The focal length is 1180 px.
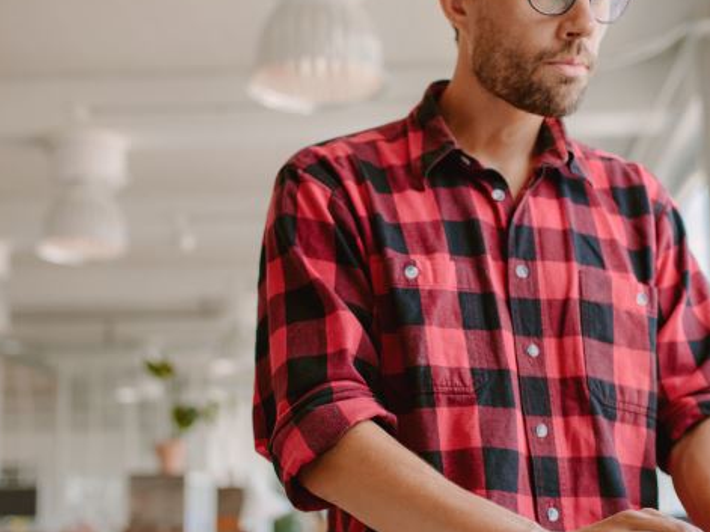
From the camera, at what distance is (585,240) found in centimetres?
133

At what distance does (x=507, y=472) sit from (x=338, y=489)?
0.20 meters

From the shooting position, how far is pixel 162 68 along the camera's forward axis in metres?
6.48

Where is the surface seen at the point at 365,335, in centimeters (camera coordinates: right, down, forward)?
(1, 7, 117)

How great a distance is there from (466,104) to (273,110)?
5.31 meters

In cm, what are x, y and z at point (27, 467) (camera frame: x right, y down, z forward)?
(-445, 276, 1629)

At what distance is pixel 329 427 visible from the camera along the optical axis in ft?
3.49

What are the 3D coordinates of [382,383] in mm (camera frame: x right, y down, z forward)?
(28, 120, 1204)

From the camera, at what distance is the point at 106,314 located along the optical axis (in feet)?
46.4

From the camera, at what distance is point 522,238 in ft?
4.23

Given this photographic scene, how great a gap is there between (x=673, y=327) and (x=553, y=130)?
0.89 ft

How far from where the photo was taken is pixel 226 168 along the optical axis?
26.9ft

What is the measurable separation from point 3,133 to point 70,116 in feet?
1.24

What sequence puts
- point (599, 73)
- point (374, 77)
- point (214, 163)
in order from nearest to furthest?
point (374, 77), point (599, 73), point (214, 163)

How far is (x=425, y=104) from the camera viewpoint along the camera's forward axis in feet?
4.64

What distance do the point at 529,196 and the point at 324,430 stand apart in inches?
16.4

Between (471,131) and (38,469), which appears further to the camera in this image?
(38,469)

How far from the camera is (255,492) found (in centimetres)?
879

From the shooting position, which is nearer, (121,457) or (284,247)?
(284,247)

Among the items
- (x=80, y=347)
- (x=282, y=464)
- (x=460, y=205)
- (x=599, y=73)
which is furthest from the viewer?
(x=80, y=347)

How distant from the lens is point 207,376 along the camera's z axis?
17766 millimetres

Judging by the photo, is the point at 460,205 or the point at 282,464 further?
the point at 460,205

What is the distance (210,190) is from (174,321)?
6.00m
